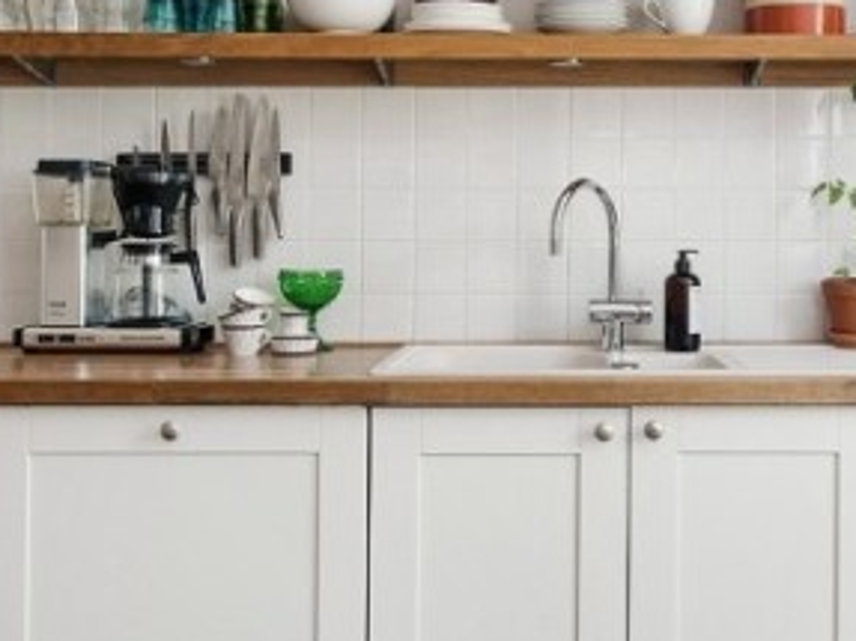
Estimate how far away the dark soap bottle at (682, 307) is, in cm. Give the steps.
Endpoints: (682, 249), (681, 352)
Real size ~ 20.0 cm
Apparent size = sqrt((682 - 681)**2 + (352 - 249)**2) = 103 px
Focal length ~ 1350 px
Depth = focal length * real size / apparent size = 1350 * 20.0 / 103 = 262.1 cm
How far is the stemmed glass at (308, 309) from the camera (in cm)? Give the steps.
Endpoints: (318, 268), (318, 350)
Real size ~ 15.7 cm
Apparent size = 350 - 268 = 82 px
Depth = focal length * real size / apparent size = 1350 * 15.7 / 82 = 258.5 cm
